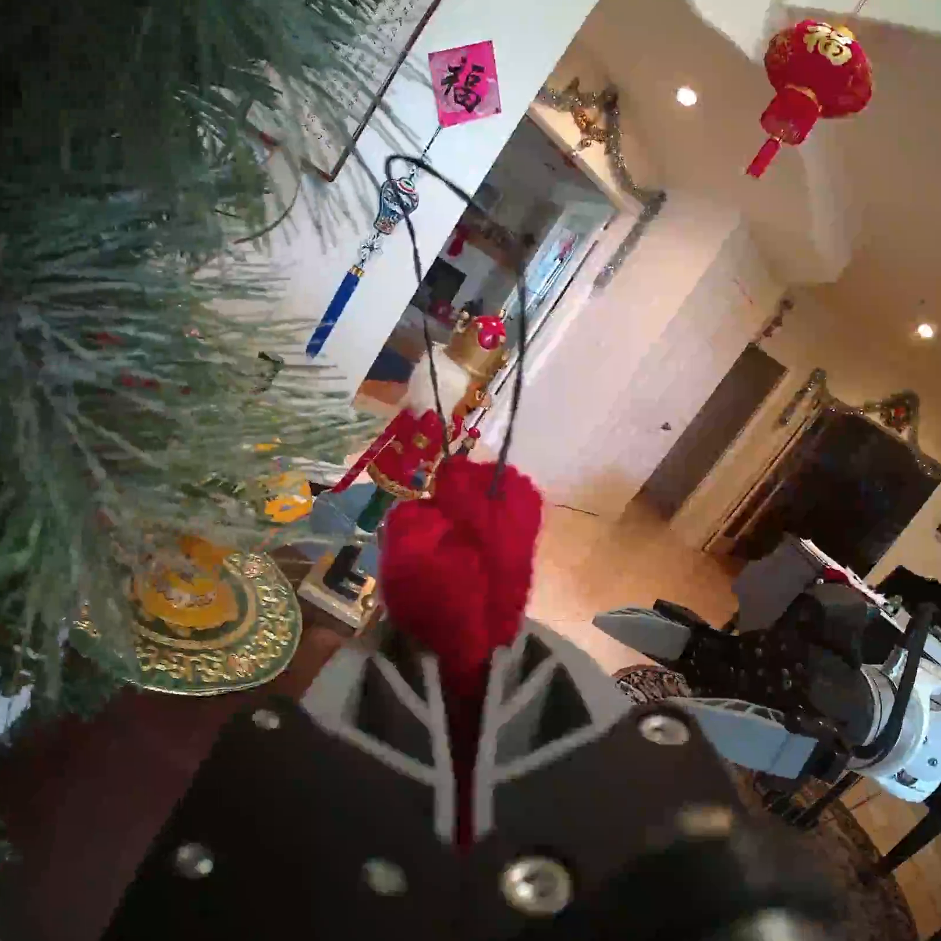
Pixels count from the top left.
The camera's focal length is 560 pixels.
Query: Estimate the distance between the camera and the ornament seen at <458, 555>.
Result: 9.9 cm
Query: What's the grasp width for the ornament seen at <458, 555>?
Result: 2.9 cm
